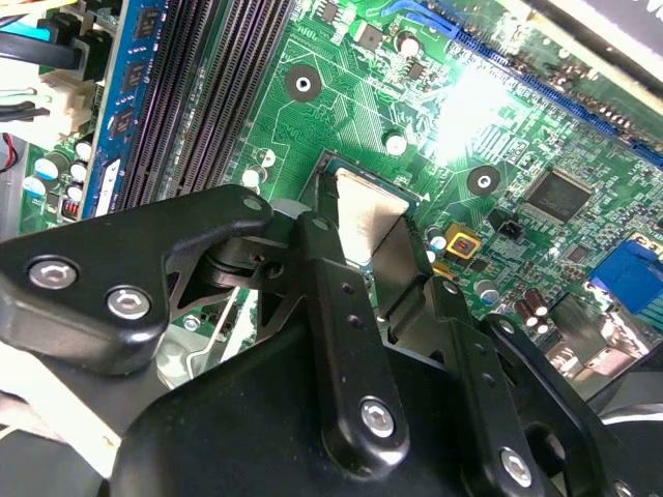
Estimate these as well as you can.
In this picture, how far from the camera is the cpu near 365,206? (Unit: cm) 15 centimetres
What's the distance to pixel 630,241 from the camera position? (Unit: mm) 166 millimetres
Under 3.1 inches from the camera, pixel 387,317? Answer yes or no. No
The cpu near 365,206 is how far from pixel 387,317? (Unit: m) 0.04 metres
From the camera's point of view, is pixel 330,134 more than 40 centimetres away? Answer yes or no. No
